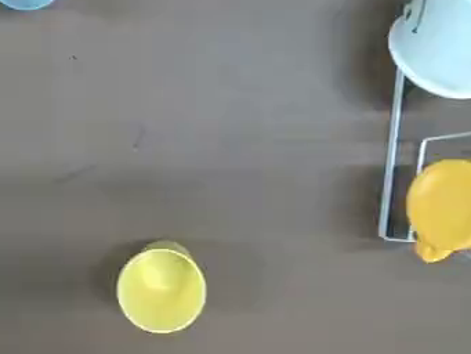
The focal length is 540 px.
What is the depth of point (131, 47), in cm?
50.7
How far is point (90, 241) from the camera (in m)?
0.542
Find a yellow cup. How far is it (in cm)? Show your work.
Location: (162, 286)
Endpoints: (135, 255), (187, 326)
Apparent span = sqrt((187 - 135)^2 + (326 - 255)^2) = 88 px
True span ≈ 7.7 cm
Depth = focal length * true span / apparent span = 540 * 7.7 / 88 = 47.2 cm
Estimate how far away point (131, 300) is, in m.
0.468
